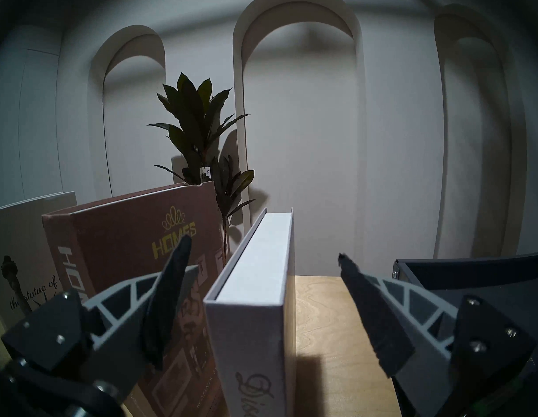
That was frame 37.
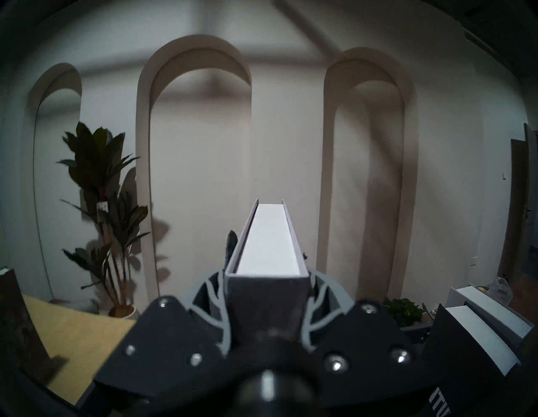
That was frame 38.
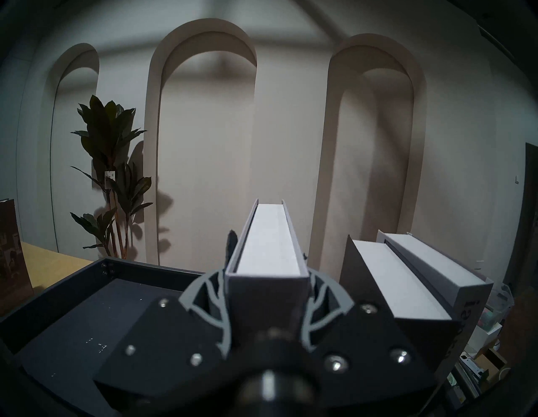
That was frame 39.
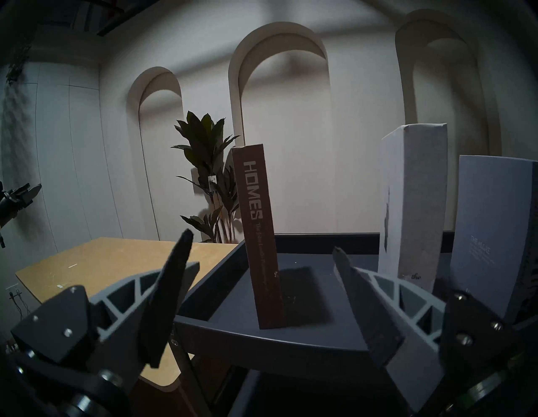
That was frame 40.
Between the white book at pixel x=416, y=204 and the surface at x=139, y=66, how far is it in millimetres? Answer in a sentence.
It's about 2621 mm.
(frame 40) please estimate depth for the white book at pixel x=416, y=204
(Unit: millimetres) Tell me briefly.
Depth: 164 mm.
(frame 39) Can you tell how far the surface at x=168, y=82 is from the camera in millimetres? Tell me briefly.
Around 1512 mm.
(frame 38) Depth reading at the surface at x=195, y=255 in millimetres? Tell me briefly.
About 1644 mm.
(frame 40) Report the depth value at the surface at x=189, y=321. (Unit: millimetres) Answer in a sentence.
I'd estimate 255 mm.
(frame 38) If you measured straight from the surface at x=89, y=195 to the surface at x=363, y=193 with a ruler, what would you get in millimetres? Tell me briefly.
Looks like 1955 mm.
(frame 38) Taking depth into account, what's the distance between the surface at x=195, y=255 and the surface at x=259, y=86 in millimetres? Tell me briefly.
Looks like 1354 mm.
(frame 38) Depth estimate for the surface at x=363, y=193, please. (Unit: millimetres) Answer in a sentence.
It's roughly 1651 mm from the lens.
